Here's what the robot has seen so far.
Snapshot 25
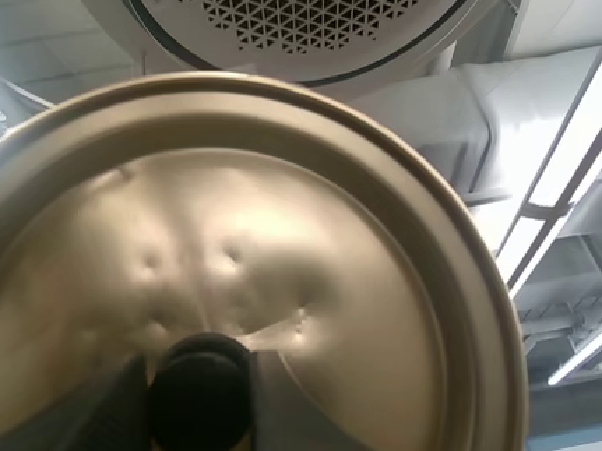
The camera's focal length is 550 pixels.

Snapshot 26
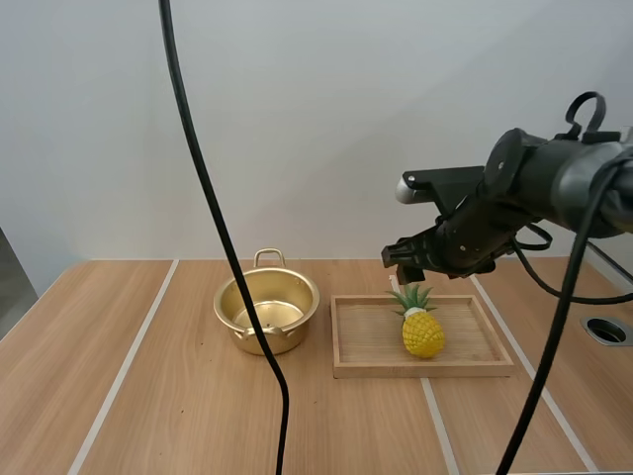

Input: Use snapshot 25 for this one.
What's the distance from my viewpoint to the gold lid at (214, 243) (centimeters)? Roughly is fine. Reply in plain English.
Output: 15 cm from the camera.
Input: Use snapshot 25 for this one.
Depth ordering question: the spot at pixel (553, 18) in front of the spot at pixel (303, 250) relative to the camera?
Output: no
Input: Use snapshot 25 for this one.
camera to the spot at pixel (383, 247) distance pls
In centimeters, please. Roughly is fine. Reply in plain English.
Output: About 15 cm.
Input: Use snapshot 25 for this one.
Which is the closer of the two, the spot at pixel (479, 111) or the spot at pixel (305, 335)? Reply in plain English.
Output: The nearer one is the spot at pixel (305, 335).
